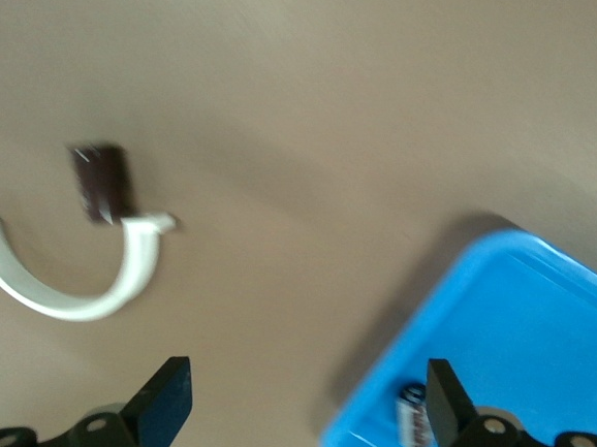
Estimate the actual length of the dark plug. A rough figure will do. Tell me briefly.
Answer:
About 6 centimetres, I think.
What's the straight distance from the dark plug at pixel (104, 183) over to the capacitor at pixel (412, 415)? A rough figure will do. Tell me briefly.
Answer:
~31 centimetres
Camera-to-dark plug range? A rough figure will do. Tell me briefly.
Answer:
Around 31 centimetres.
